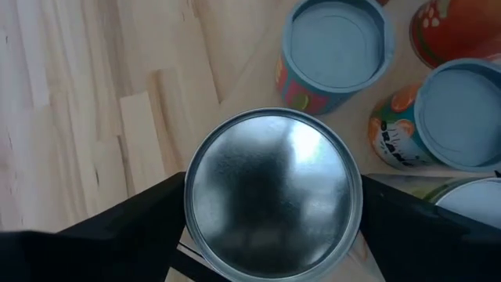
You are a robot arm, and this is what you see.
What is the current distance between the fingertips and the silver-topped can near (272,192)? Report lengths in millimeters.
18

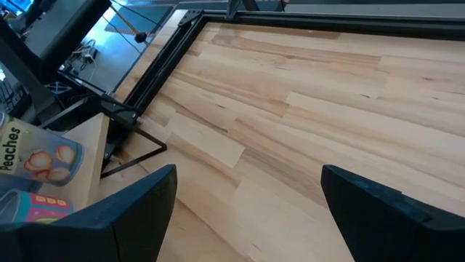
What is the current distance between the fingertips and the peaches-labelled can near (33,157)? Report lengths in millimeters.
307

